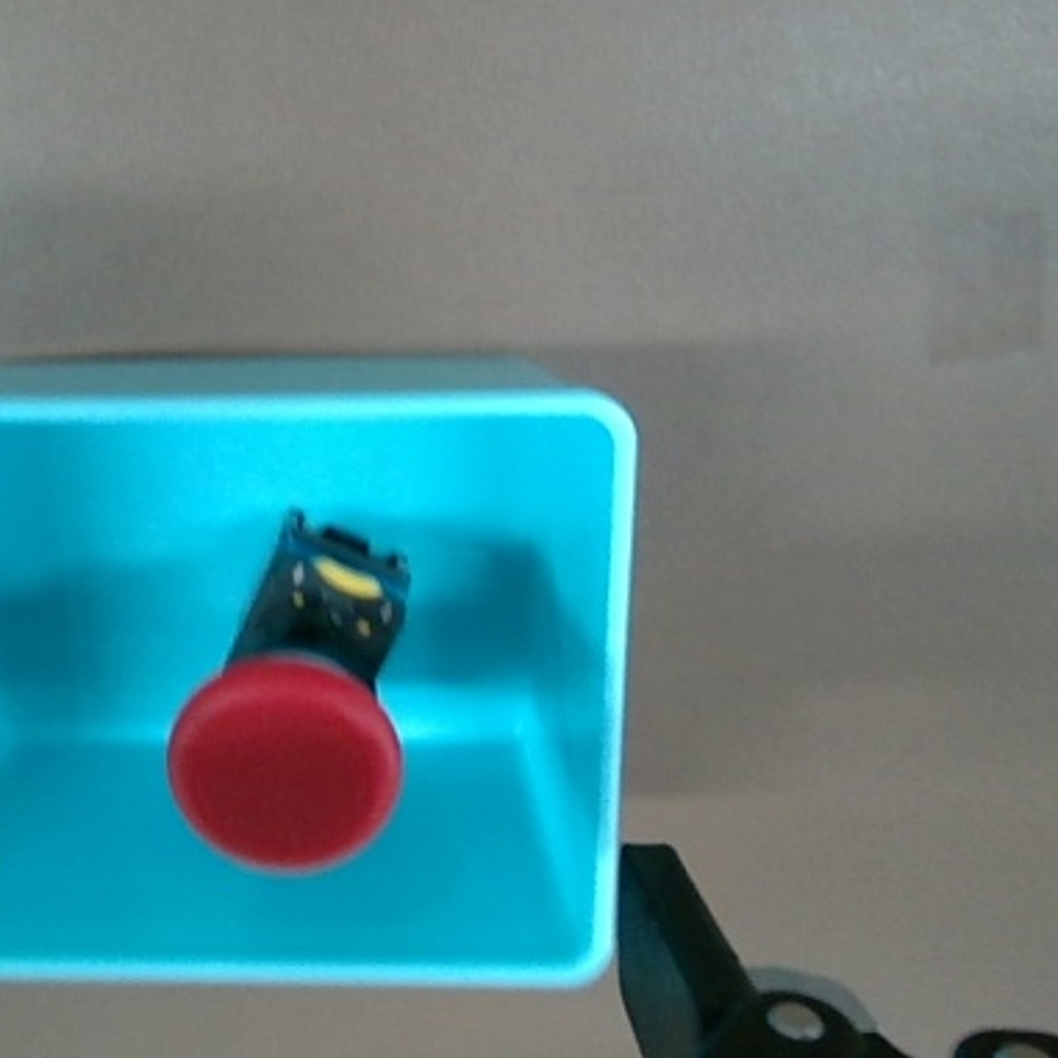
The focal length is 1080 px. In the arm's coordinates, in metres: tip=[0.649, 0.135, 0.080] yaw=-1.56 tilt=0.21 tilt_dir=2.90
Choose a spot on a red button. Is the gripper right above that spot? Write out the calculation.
Red button: at (284, 748)
Going straight down, the gripper lands at: (315, 828)
Error right in the image ≈ -0.005 m
Error up in the image ≈ 0.015 m
Image right, in the arm's axes = (cos(yaw), sin(yaw)) = (cos(-1.56), sin(-1.56)) = (0.011, -1.000)
Image up, in the arm's axes = (-sin(yaw), cos(yaw)) = (1.000, 0.011)
Move = error right × image right + error up × image up = -0.005 × (0.011, -1.000) + 0.015 × (1.000, 0.011) = (0.015, 0.005) m
New position = tip + move = (0.649, 0.135) + (0.015, 0.005) = (0.664, 0.140) m
Length of the move = √(0.015² + 0.005²) = 0.016 m
Lined up (within 0.02 m)? 0.016 < 0.02, so yes
